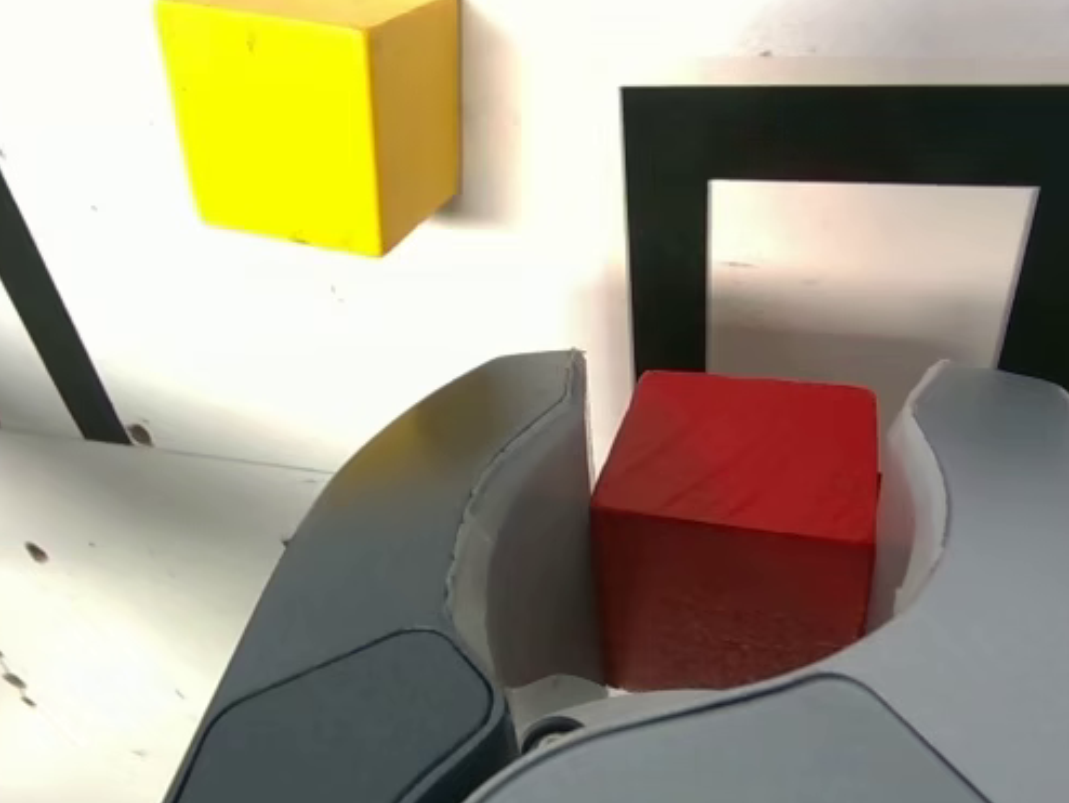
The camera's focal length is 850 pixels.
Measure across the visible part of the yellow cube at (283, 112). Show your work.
True size ≈ 5.4 cm
Opposite edges: (176, 112), (459, 112)
Apparent size = 459 − 176 = 283 px
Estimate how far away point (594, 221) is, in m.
0.185
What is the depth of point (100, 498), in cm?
29.7
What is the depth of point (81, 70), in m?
0.199
